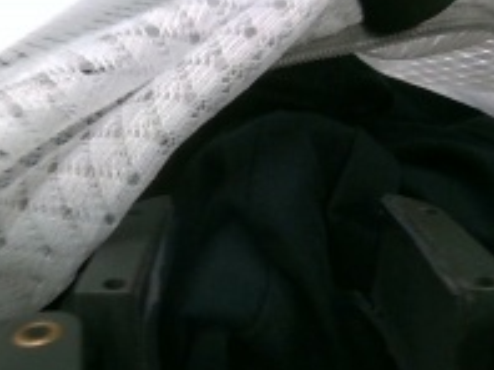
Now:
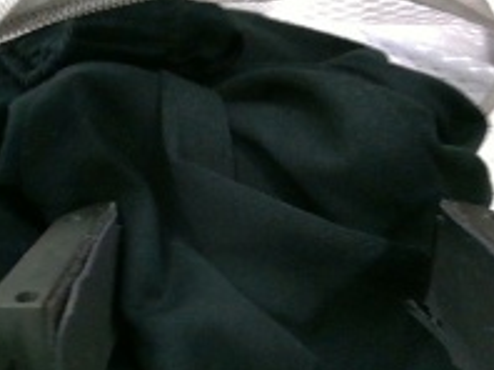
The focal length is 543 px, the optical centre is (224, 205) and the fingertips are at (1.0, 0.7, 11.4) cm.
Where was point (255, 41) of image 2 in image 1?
[393, 100]
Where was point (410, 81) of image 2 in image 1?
out of view
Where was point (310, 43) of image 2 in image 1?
[435, 106]
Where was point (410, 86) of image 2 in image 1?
out of view
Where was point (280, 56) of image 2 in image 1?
[413, 116]
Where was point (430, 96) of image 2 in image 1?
out of view
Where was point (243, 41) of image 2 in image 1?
[393, 100]
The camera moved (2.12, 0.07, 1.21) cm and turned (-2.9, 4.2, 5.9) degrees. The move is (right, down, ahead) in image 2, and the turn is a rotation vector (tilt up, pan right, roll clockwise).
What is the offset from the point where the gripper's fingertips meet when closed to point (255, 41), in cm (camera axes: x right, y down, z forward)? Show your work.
Same point in image 1: (393, 100)
Lens distortion: small
Without the rotation = (393, 100) rotated by (2.9, -4.2, -5.9) degrees = (339, 59)
Parallax in x = 339 - 255 = 84 px
Pixels from centre = 339 - 224 = 115 px
Depth = (focal length * move right - pixels from centre * move ahead) / parallax = (543 * 2.12 - 115 * 1.21) / 84 = (1151.16 - 139.15) / 84 = 1012.01 / 84 = 12.0 cm
Right of the camera = (x - centre x) * depth / focal length = (255 - 224) * 12.0 / 543 = 0.7 cm
Down from the camera = (y - centre y) * depth / focal length = (41 - 205) * 12.0 / 543 = -3.6 cm
Offset = (right, down, depth) - fingertips = (0.7, -3.6, 12.0) - (1.0, 0.7, 11.4) = (-0.3, -4.3, 0.6) cm
Between the fingers? no
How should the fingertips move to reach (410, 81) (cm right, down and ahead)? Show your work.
Same point in image 1: out of view, so can't triangulate
Depth by eye ~ 12.6 cm
Right of the camera = (x - centre x) * depth / focal length = (410 - 224) * 12.6 / 543 = 4.3 cm
Down from the camera = (y - centre y) * depth / focal length = (81 - 205) * 12.6 / 543 = -2.9 cm
Offset = (right, down, depth) - fingertips = (4.3, -2.9, 12.6) - (1.0, 0.7, 11.4) = (3.3, -3.6, 1.2) cm
Between the fingers? no
